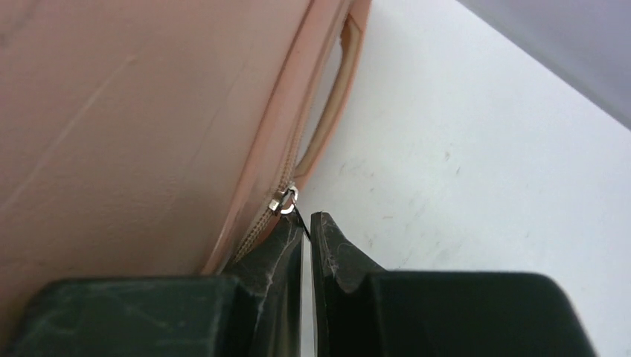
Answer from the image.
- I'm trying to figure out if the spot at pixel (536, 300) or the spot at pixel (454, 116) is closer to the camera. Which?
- The spot at pixel (536, 300) is closer to the camera.
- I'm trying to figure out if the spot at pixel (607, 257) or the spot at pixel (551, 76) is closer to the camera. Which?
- The spot at pixel (607, 257) is closer to the camera.
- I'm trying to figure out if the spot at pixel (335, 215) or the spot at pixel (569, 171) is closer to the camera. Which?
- The spot at pixel (335, 215) is closer to the camera.
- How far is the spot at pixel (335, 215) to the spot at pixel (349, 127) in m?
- Looks like 0.076 metres.
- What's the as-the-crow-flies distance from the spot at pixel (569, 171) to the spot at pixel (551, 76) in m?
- Estimated: 0.105 metres.
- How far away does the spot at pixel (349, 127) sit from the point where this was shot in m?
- The camera is 0.271 metres from the spot at pixel (349, 127).
